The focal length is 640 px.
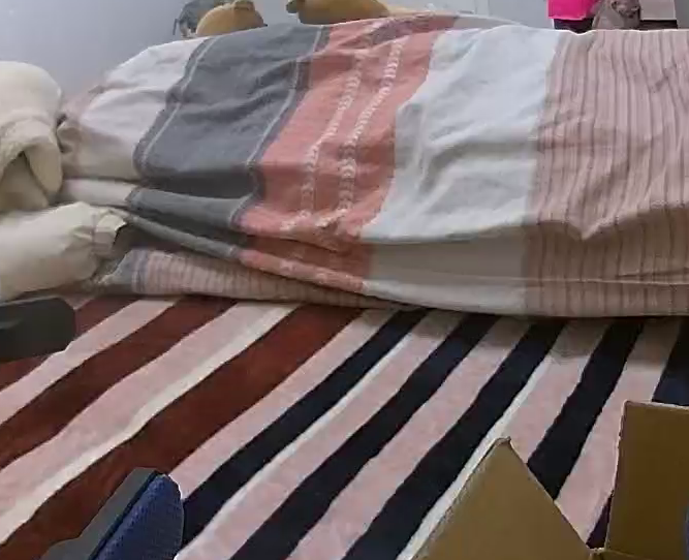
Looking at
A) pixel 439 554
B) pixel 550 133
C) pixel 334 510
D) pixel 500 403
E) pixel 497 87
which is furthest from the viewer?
pixel 497 87

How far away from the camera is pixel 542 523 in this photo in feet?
0.74

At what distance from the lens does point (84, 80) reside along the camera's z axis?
7.788 feet

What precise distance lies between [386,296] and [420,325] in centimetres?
4.5

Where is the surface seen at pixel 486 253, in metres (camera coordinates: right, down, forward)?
(0.127, -0.024, 0.563)

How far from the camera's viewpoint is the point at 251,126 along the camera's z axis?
0.75 meters

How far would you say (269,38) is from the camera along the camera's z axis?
0.82 meters

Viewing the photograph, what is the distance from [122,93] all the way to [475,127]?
0.53 m

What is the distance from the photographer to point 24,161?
0.83 meters

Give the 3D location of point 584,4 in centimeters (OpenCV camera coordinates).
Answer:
(95.5, -115.1, 232.0)

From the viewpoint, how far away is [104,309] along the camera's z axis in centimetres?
75.8

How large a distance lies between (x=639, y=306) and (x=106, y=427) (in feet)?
1.58

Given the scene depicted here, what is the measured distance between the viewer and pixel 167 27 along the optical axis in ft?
8.65

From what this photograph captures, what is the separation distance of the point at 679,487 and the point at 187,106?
0.75 metres

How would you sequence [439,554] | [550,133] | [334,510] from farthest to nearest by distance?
1. [550,133]
2. [334,510]
3. [439,554]

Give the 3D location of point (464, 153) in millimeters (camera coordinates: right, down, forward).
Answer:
(113, -122, 595)

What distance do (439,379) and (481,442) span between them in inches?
3.70

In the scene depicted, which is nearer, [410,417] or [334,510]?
[334,510]

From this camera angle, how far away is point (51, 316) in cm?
19.7

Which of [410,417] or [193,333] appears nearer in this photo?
[410,417]

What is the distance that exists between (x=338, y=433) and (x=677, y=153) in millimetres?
365

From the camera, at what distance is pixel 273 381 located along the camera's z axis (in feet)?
1.90

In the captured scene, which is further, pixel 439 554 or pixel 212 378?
pixel 212 378
